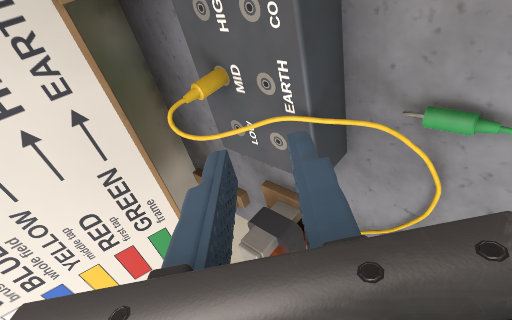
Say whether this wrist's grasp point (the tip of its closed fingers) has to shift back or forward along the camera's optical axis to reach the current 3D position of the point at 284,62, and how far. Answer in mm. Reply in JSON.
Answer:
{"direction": "forward", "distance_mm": 30}

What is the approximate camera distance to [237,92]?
23.2 cm

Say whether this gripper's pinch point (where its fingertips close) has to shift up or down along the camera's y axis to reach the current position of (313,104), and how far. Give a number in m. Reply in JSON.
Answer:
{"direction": "up", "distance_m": 0.034}

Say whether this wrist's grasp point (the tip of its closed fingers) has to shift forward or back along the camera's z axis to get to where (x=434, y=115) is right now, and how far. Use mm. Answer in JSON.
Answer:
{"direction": "forward", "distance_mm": 25}

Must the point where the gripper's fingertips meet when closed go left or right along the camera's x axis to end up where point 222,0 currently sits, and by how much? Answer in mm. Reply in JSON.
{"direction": "left", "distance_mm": 23}

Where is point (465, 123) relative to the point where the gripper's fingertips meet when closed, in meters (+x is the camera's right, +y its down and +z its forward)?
(0.112, -0.019, 0.015)

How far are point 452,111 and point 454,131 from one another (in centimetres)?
1.1

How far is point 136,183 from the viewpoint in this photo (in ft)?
1.069

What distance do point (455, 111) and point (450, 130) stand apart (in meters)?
0.011

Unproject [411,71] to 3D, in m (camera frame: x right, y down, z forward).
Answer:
(0.092, -0.052, 0.182)

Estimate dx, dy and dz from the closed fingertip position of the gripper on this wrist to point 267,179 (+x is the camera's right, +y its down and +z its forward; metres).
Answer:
(0.011, 0.024, 0.222)

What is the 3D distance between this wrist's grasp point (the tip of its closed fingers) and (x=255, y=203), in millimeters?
294

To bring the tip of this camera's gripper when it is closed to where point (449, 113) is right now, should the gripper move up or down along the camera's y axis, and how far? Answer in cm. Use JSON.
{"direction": "up", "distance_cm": 2.6}

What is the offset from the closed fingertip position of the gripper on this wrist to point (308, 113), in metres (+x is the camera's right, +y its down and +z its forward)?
(0.031, -0.029, 0.043)

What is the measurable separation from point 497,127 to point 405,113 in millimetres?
47

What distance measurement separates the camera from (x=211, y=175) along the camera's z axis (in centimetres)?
13.0

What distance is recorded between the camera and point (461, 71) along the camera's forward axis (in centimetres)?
16.5

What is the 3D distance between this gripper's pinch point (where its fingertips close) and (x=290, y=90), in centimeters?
6.2

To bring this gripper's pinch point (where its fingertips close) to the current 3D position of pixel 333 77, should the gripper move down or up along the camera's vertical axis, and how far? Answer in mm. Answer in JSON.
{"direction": "up", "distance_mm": 53}

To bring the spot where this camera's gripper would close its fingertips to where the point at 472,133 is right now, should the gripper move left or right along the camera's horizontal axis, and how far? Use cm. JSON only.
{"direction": "right", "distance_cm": 11.6}
